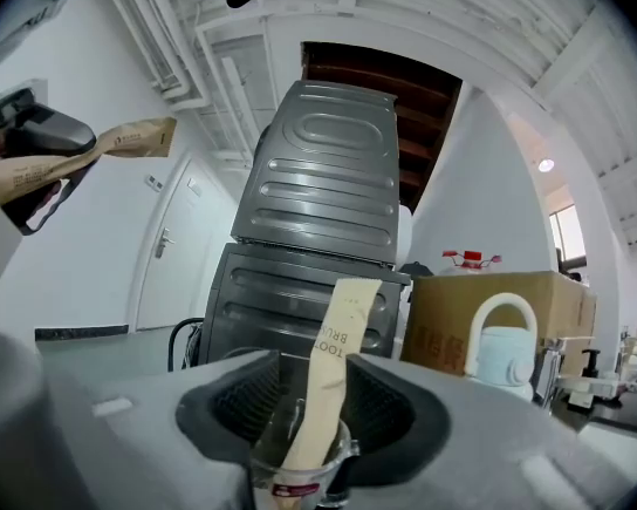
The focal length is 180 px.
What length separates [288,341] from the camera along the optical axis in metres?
0.412

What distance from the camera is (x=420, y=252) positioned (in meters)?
1.683

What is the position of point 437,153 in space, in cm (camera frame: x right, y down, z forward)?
(106.4, -92.1, 132.0)

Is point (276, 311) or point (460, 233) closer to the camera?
point (276, 311)

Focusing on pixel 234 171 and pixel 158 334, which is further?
pixel 234 171

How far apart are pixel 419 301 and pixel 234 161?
2.683m

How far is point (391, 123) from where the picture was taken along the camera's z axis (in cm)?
59.5

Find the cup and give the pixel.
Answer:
(294, 487)

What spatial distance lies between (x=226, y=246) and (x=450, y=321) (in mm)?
707

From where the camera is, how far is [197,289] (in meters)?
2.209

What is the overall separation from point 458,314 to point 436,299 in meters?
0.122

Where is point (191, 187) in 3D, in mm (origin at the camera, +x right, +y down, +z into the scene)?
(-1552, -863, 1829)

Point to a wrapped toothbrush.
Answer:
[334,357]

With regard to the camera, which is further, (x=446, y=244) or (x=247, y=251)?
(x=446, y=244)

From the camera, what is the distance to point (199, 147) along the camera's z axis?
1.781m

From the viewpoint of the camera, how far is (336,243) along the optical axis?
47.7 cm

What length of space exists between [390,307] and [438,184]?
5.435 feet

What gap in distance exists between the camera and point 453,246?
1213 mm

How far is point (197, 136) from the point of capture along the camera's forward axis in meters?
1.689
